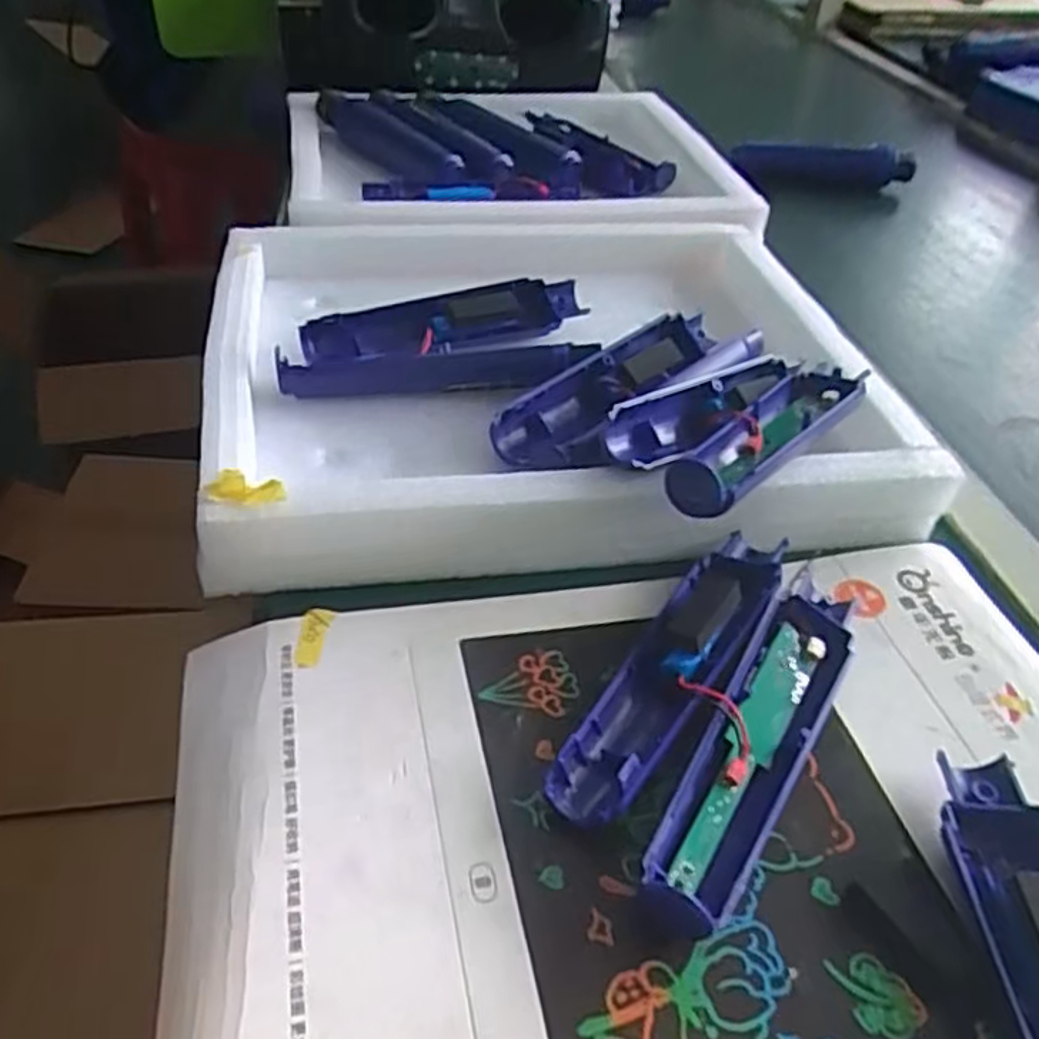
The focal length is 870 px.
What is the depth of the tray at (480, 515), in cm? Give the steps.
Edge pixels: (200, 467), (960, 467)
Actual size ≈ 43.5 cm
Size in pixels = 960 − 200 = 760 px
Depth = focal length × actual size ÷ size in pixels = 870 × 43.5 ÷ 760 = 49.8 cm
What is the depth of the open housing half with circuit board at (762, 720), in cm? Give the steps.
Edge pixels: (828, 600), (672, 928)
Actual size ≈ 13.9 cm
Size in pixels = √((828 − 672)² + (928 − 600)²) = 363 px
Depth = focal length × actual size ÷ size in pixels = 870 × 13.9 ÷ 363 = 33.3 cm
